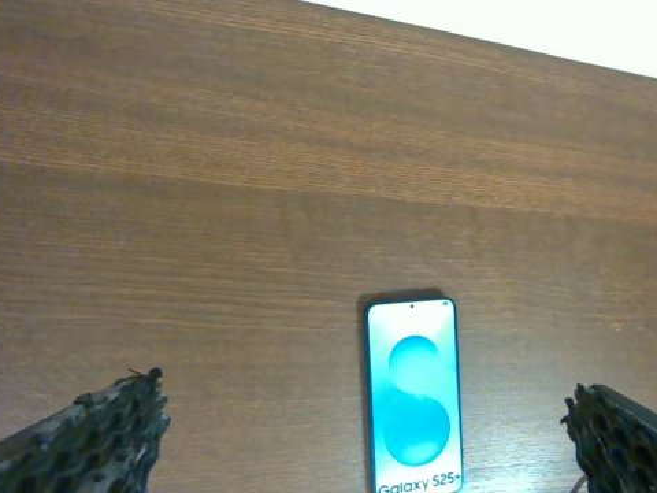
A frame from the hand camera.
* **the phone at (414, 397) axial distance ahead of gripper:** 19.0 cm
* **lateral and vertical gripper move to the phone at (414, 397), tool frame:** Right: 3.0 cm, down: 18.7 cm
